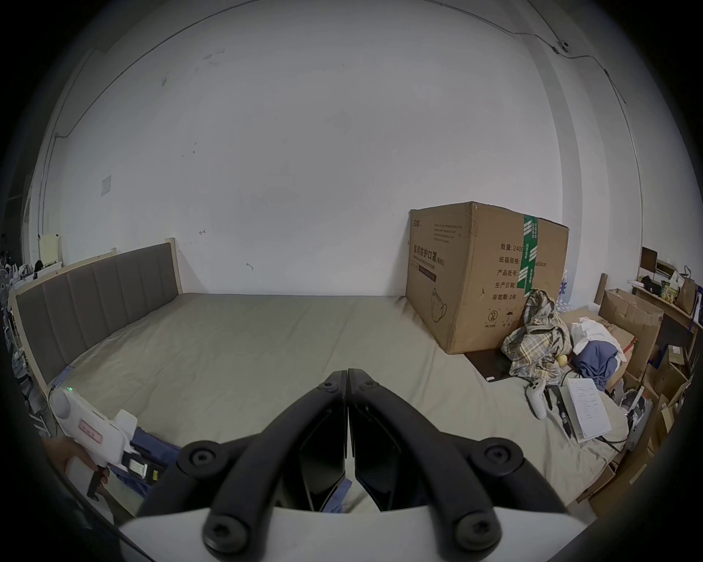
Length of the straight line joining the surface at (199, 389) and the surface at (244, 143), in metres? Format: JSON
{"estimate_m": 1.230}
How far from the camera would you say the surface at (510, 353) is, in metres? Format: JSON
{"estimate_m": 0.552}
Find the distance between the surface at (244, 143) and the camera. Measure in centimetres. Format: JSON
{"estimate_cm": 93.2}
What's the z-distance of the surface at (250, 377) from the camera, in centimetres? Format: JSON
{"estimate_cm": 49.8}
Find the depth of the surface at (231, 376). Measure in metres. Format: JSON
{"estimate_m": 0.489}
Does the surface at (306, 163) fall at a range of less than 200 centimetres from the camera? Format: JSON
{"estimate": true}
